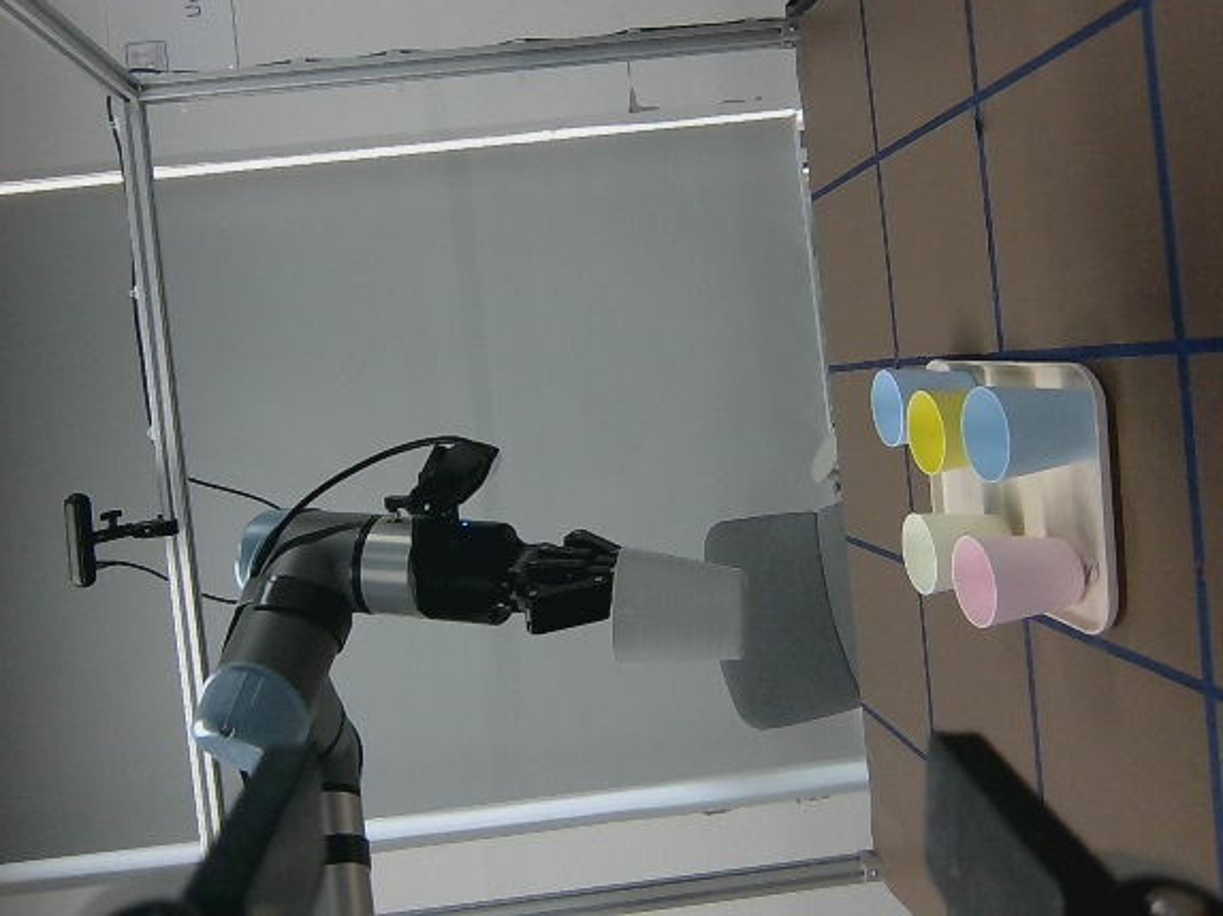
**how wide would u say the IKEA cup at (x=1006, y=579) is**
66 millimeters

